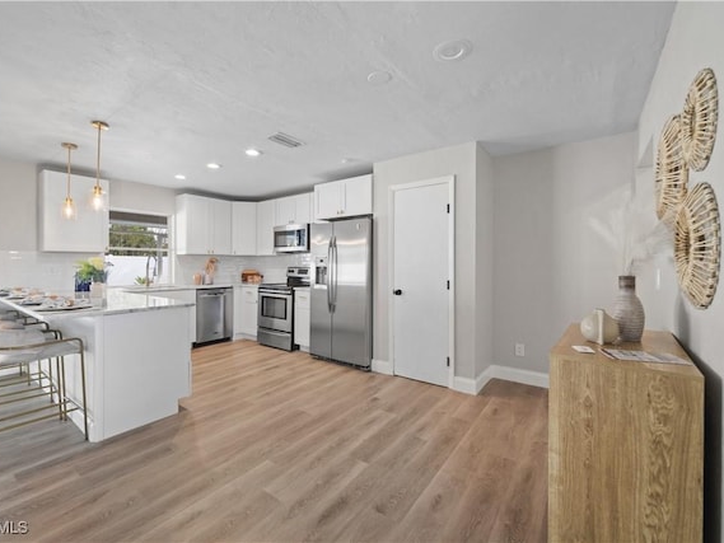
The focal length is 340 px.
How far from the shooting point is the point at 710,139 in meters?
1.17

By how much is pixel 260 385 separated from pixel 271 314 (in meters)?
1.79

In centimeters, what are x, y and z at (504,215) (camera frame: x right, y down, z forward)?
(153, -60, 377)

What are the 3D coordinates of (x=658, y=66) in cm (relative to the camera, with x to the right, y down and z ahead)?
(171, -119, 207)

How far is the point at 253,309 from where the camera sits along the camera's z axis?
5512mm

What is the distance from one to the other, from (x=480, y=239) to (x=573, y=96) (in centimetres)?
137

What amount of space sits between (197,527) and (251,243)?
472 cm

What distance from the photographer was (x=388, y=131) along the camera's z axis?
3.08m

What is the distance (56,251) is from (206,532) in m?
4.07

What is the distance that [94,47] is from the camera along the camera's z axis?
182 cm

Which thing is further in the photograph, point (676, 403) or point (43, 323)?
point (43, 323)

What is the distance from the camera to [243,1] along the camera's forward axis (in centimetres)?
153

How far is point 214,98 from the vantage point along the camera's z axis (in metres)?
2.43

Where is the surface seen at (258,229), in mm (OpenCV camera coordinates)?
(-1795, -727, 5855)

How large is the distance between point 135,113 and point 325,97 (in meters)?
1.54

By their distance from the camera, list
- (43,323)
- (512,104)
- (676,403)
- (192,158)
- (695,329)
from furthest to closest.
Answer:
1. (192,158)
2. (43,323)
3. (512,104)
4. (695,329)
5. (676,403)

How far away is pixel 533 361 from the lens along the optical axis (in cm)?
362

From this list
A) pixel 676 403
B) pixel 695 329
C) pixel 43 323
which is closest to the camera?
pixel 676 403

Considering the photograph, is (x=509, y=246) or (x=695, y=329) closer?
(x=695, y=329)

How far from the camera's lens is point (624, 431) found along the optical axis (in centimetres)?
121

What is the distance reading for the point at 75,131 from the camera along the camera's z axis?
117 inches

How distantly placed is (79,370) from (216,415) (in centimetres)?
111
